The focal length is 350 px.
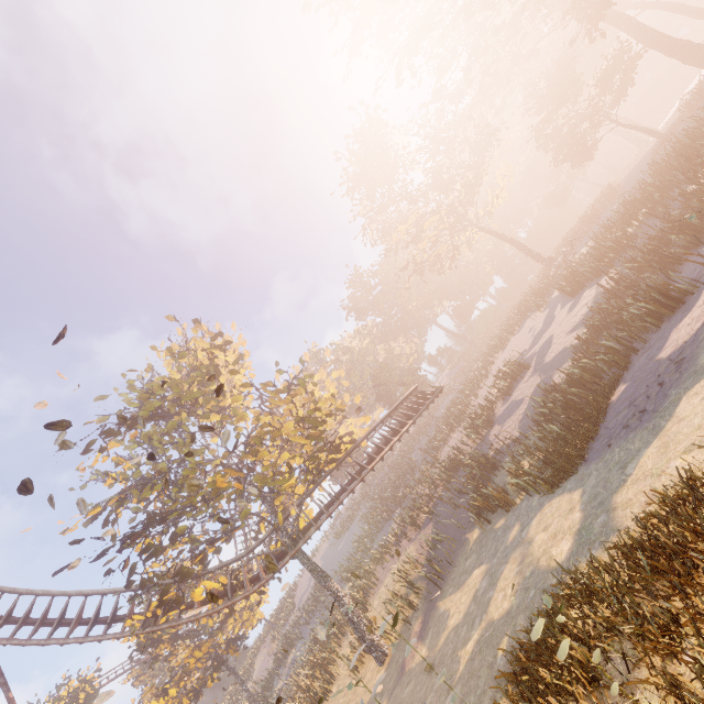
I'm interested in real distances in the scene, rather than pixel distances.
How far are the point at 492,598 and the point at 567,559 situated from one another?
3761 millimetres

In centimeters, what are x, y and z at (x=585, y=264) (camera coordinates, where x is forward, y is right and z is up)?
(2448, 1626, 608)

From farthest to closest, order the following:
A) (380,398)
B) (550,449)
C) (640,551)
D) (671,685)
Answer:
(380,398) → (550,449) → (640,551) → (671,685)

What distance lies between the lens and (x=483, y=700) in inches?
279

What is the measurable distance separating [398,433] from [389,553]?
10.9 metres

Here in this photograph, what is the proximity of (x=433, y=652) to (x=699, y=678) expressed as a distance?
37.2ft

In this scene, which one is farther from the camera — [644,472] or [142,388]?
[142,388]

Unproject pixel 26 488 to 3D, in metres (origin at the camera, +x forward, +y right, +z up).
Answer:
(7.55, -6.97, -2.94)

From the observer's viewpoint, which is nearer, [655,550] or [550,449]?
[655,550]

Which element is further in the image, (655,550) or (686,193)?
(686,193)

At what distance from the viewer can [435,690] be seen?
9781 millimetres

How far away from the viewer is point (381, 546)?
98.8 feet

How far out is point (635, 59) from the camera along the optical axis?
1244 inches

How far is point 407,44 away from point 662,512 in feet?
132

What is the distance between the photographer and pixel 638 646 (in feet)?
14.8

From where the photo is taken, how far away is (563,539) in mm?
8391

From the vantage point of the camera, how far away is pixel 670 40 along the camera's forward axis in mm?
30172

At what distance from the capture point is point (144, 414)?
19.6 m

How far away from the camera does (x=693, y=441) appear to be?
245 inches

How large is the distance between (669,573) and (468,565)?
1201cm

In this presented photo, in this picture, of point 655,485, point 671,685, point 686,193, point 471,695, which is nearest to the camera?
point 671,685

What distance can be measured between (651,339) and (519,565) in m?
8.72

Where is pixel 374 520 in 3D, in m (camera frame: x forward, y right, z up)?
(39.59, 2.54, -18.99)
